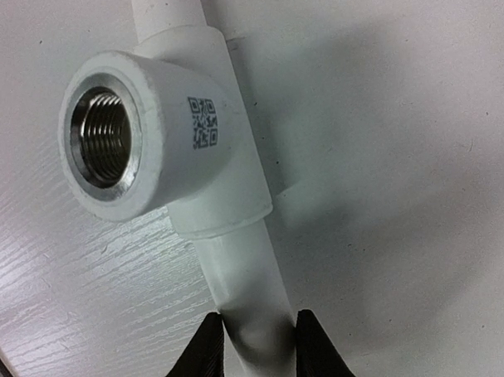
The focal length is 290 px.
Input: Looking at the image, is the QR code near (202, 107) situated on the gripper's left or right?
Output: left
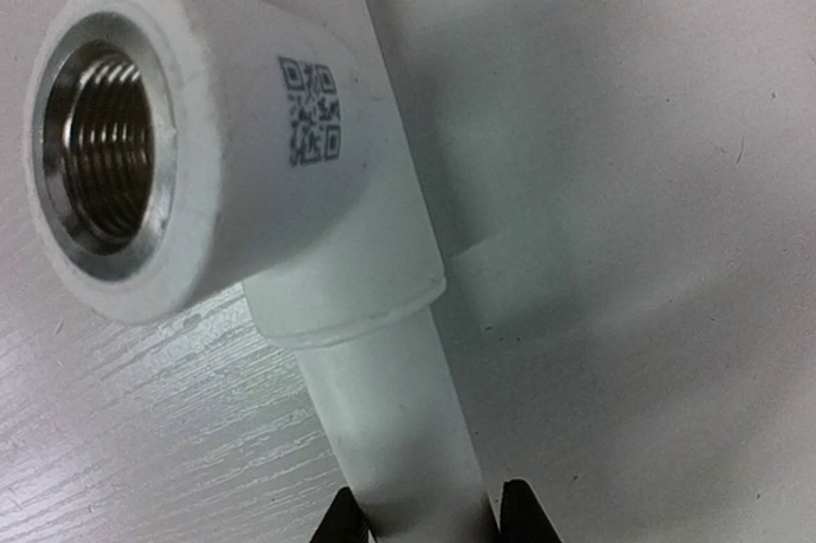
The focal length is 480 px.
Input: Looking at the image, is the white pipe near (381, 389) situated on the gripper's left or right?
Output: left
